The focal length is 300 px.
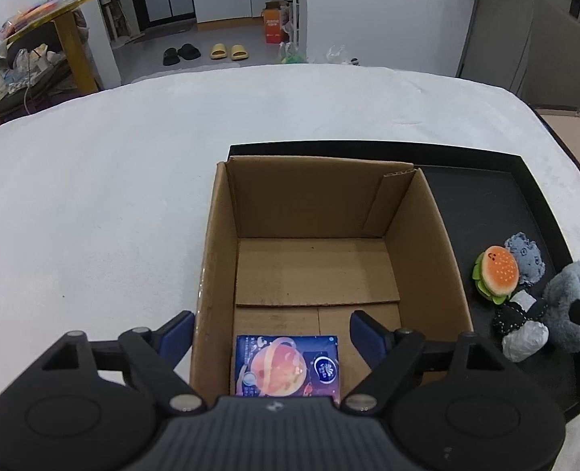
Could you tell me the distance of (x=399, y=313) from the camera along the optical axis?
0.232 metres

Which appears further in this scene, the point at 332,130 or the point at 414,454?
the point at 332,130

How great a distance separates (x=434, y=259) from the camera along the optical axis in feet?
0.602

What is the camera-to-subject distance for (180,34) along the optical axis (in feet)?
6.581

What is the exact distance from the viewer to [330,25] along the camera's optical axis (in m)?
1.160

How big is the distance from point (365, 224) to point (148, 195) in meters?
0.246

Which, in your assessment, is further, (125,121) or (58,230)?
(125,121)

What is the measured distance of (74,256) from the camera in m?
0.275

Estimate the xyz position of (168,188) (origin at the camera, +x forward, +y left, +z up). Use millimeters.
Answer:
(332, 143, 56)

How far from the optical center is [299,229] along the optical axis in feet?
0.851

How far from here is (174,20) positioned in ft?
7.354

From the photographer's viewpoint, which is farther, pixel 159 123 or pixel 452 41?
pixel 452 41

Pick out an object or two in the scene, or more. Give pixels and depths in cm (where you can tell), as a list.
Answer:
- cardboard box (221, 233)
- blue tissue pack (286, 372): 17.9 cm
- white-covered desk (97, 177): 35.0 cm

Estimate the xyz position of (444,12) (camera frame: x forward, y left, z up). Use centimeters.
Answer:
(104.8, -79.4, 112.3)

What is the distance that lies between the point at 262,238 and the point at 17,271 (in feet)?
1.050

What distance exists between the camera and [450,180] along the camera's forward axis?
33.1cm

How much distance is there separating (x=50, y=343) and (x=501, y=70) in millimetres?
1690

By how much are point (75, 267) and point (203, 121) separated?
274mm
